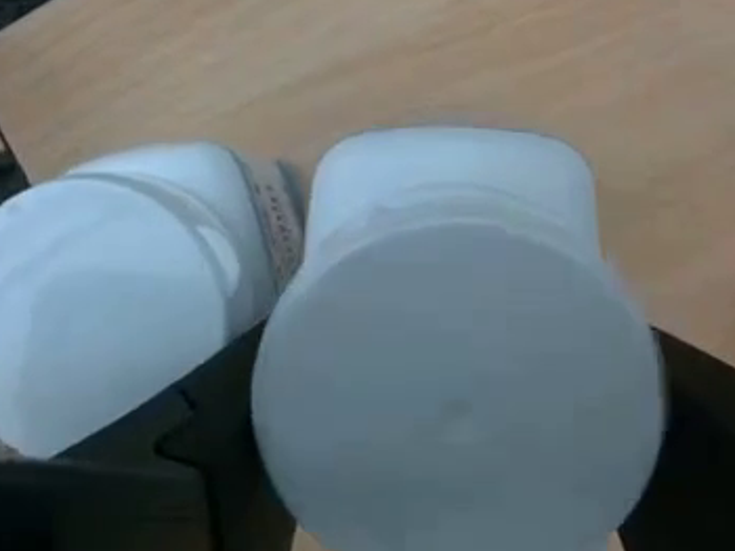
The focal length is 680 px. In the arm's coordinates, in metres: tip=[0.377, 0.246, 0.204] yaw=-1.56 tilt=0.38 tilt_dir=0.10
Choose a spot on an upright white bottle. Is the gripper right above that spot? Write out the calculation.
Upright white bottle: at (456, 373)
Spot straight below the gripper: (441, 330)
Offset right in the picture ≈ 0.000 m
Offset up in the picture ≈ 0.002 m
Picture right, in the arm's axes = (cos(yaw), sin(yaw)) = (cos(-1.56), sin(-1.56)) = (0.011, -1.000)
Picture up, in the arm's axes = (-sin(yaw), cos(yaw)) = (1.000, 0.011)
Move = offset right · picture right + offset up · picture up = 0.000 · (0.011, -1.000) + 0.002 · (1.000, 0.011) = (0.002, 0.000) m
Target = tip + move = (0.377, 0.246) + (0.002, 0.000) = (0.379, 0.246) m
Length of the move = √(0.002² + 0.000²) = 0.002 m
Lined up (within 0.02 m)? 0.002 < 0.02, so yes
